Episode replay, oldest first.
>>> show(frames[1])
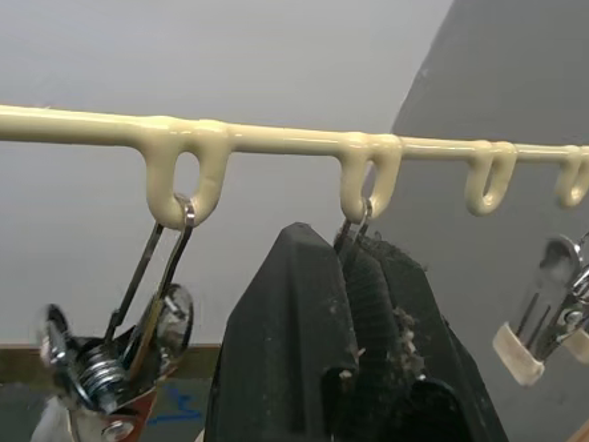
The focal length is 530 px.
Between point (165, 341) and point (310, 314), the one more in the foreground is point (310, 314).
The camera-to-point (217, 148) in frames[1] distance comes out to 10.0 cm.
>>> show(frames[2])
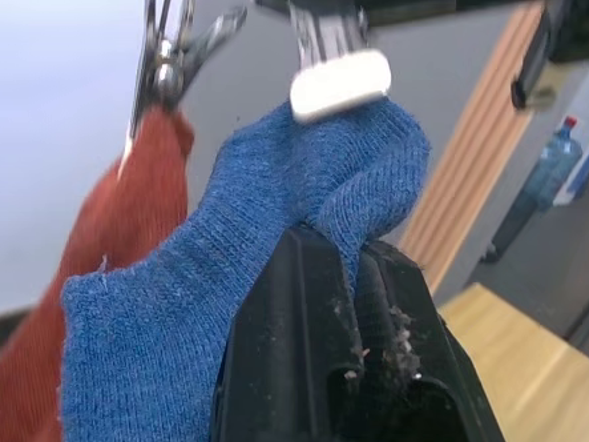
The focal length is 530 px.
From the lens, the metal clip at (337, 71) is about 11.2 cm away.
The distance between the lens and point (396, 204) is 10.4 cm.
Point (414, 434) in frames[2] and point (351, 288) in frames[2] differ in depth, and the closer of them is point (414, 434) in frames[2].
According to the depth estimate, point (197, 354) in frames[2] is 9.2 cm from the camera.
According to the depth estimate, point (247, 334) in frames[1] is 7.2 cm from the camera.
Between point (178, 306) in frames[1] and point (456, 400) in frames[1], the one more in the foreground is point (456, 400) in frames[1].
